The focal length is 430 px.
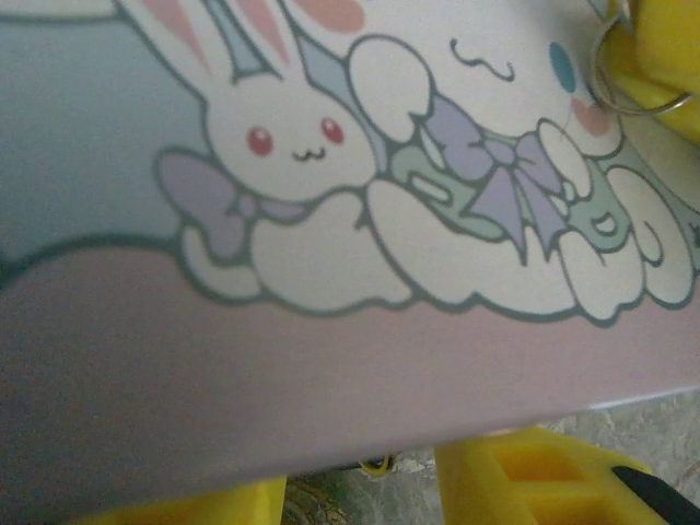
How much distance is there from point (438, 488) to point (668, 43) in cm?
10.9

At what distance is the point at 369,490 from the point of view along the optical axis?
0.345 ft

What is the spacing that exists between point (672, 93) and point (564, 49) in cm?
1.7

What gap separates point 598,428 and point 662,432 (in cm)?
4.6

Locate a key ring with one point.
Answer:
(640, 77)

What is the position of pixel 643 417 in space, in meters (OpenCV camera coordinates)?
(0.119, 0.064, 0.175)

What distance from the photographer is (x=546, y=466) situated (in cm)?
7.1

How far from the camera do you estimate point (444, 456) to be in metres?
0.083

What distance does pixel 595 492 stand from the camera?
5.7 cm

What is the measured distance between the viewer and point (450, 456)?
7.7cm

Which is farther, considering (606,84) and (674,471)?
(674,471)

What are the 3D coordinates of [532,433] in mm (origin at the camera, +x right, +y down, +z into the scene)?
(31, 29, 74)

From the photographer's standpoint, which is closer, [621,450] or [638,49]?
[638,49]

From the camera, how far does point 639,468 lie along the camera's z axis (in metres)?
0.063

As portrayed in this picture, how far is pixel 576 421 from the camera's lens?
0.153m

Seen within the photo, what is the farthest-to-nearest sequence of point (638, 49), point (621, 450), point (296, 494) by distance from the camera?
1. point (621, 450)
2. point (296, 494)
3. point (638, 49)

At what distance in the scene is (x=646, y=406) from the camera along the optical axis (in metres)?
0.179

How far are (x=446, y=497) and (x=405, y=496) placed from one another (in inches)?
1.26
